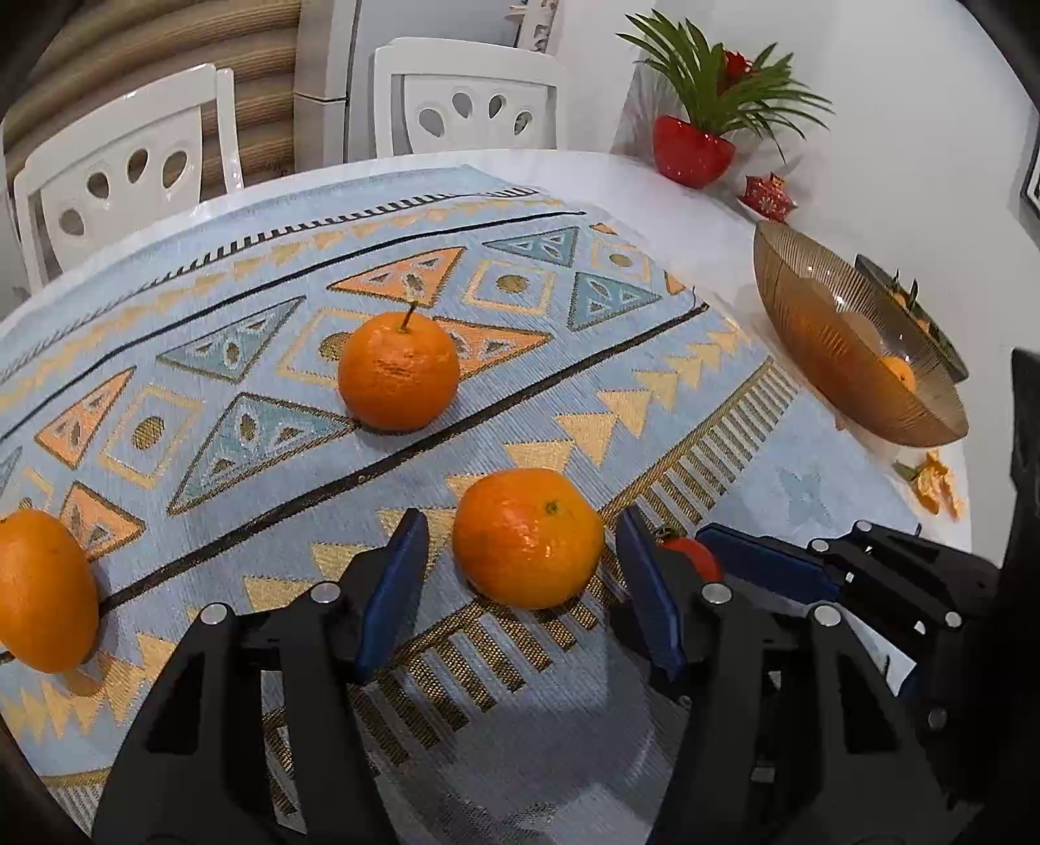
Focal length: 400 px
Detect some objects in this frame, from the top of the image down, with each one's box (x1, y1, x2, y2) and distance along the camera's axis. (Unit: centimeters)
white chair: [373, 38, 567, 157]; 46.7 cm
red plant pot: [653, 116, 736, 189]; 53.3 cm
blue patterned tablecloth: [0, 168, 916, 843]; 12.7 cm
small red ornament: [739, 174, 797, 223]; 50.9 cm
orange oval fruit: [338, 312, 460, 432]; 12.8 cm
orange oval fruit: [452, 469, 604, 610]; 10.1 cm
red cherry tomato: [662, 537, 724, 582]; 11.5 cm

